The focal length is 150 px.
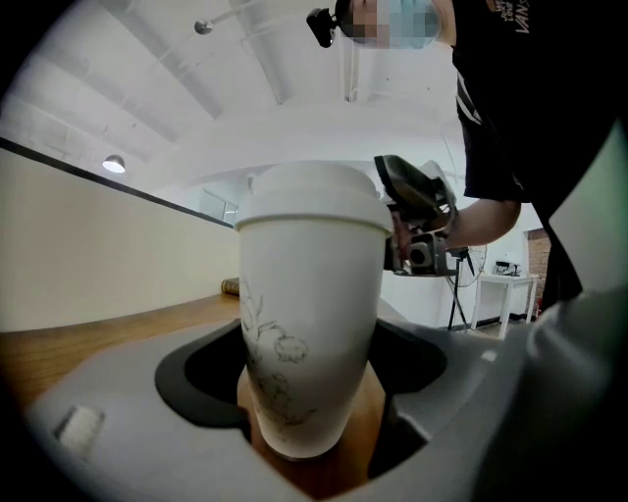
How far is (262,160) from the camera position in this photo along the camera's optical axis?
1.927 meters

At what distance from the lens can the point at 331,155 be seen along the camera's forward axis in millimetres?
1769

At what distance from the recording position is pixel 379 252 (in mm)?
80

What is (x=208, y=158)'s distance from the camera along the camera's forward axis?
214.1 cm

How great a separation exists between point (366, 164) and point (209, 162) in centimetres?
261.4

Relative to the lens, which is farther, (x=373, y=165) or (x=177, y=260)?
(x=373, y=165)

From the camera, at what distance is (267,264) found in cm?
7.2

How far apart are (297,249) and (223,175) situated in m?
2.780

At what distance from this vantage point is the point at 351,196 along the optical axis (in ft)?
0.230

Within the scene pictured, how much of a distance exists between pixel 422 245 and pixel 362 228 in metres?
0.121

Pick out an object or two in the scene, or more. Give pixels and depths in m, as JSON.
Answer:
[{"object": "white lid", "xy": [312, 197], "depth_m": 0.068}]

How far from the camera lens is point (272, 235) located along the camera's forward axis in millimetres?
71

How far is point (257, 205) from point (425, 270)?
0.186m

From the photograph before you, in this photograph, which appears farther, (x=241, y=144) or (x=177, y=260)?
(x=241, y=144)

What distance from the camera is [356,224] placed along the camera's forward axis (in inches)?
2.83

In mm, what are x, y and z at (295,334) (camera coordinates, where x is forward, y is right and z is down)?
(70, -8, 45)

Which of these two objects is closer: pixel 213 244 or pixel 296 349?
pixel 296 349

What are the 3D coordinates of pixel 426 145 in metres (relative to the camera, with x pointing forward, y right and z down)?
(1.569, 1.678, -1.500)
